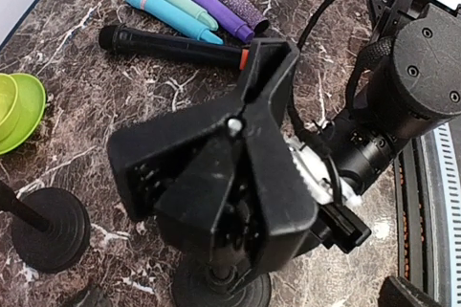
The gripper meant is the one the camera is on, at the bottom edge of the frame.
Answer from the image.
[request] The clip stand seen at (51, 224), left of the hand or right of it? Format: JSON
[reply] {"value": "left"}
[request] how far do the fingers have to go forward to get to the clip stand seen at (51, 224)
Use inches. Round it. Format: JSON
[reply] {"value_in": 8}
